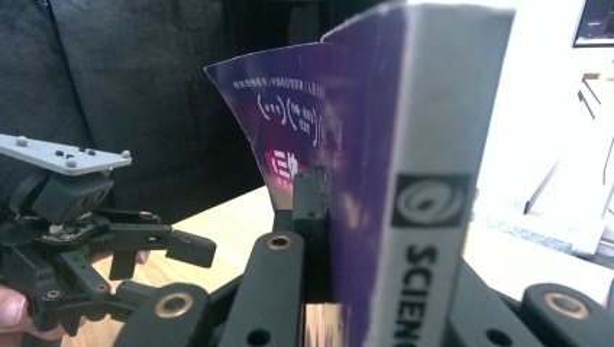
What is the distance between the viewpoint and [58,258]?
200 millimetres

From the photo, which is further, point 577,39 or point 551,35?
point 551,35

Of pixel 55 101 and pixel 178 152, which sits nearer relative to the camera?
pixel 55 101

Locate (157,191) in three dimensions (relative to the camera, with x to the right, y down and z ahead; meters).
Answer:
(-0.569, 0.066, 1.203)

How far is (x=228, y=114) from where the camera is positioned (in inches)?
51.38

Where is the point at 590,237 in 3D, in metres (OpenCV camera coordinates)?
(1.212, 0.271, 1.330)

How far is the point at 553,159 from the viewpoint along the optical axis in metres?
1.738

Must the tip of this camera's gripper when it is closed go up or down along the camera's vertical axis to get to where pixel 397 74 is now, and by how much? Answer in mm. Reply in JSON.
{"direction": "up", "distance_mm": 20}

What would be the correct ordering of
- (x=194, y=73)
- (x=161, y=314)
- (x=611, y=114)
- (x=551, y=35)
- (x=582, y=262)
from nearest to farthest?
(x=161, y=314) → (x=582, y=262) → (x=194, y=73) → (x=551, y=35) → (x=611, y=114)

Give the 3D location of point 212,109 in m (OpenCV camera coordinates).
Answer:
(-0.372, -0.260, 1.250)

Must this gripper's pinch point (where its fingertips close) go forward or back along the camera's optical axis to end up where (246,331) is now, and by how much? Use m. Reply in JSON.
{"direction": "back", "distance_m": 0.064}

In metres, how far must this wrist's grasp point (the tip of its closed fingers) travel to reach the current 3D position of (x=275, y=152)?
0.065

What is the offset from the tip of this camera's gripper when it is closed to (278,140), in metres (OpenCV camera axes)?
(-0.023, -0.025, 0.050)

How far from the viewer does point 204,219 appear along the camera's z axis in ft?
1.779

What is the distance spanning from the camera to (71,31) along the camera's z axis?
3.023ft

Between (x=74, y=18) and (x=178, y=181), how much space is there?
617 millimetres

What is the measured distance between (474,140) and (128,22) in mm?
1216

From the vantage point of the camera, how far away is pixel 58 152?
20.5cm

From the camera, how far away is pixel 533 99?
156.3 cm

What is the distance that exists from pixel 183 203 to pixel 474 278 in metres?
1.344

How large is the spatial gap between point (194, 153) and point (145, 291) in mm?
1135

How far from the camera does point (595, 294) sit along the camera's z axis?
13.75 inches

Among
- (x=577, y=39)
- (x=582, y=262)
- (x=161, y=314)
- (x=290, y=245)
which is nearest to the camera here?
(x=161, y=314)

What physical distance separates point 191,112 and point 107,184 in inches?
40.99

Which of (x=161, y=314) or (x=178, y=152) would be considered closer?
(x=161, y=314)

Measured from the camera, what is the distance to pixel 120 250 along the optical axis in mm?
249

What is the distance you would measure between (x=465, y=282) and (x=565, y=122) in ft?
6.779
